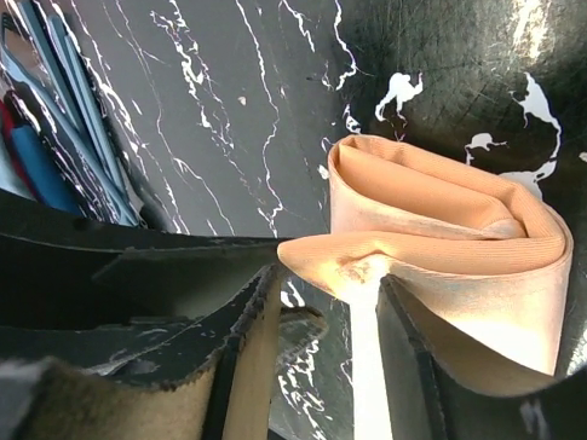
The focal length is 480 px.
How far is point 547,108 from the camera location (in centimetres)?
11.6

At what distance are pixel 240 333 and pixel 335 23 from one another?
104mm

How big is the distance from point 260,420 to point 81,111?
0.926ft

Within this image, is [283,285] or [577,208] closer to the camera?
[577,208]

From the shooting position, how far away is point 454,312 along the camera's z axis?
129mm

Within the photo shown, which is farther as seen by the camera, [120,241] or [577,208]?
[120,241]

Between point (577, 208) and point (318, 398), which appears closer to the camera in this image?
point (577, 208)

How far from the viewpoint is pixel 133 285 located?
0.177 meters

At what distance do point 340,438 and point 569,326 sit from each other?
0.226m

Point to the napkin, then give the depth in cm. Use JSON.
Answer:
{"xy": [449, 226], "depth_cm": 12.7}

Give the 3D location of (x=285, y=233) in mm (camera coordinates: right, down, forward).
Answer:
(-4, 7, 238)

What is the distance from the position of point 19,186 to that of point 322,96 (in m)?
0.382

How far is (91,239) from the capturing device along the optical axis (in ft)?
0.555

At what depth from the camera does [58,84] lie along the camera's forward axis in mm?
334

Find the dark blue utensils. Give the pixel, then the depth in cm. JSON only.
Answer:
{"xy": [67, 93], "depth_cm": 34.0}

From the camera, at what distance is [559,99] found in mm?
113

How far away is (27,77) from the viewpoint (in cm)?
35.0

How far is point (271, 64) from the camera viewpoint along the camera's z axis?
0.181 m

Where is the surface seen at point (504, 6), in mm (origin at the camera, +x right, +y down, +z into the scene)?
(51, -52, 111)
